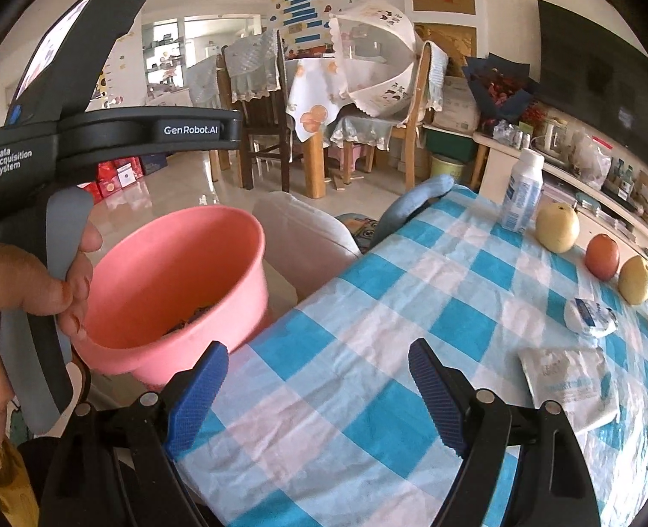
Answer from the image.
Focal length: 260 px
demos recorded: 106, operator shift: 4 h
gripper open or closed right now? It's open
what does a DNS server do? Translates domain names to IP addresses
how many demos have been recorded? 106 demos have been recorded.
Compute the norm of the vector from the blue-and-white checked tablecloth at (x=405, y=316) to the white bottle at (x=524, y=191). Use a full sentence. The straight-line distance between the blue-and-white checked tablecloth at (x=405, y=316) and the white bottle at (x=524, y=191) is 288 millimetres.
Depth to the blue-and-white checked tablecloth at (x=405, y=316), please. Use a full sentence. Along the camera's viewing axis, the blue-and-white checked tablecloth at (x=405, y=316) is 228 millimetres out.
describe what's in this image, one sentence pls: A hand-held gripper is held open beside a checked table with fruit, a white bottle and white packets on it, with a pink bin and a dining area beyond.
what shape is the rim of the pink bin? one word Round
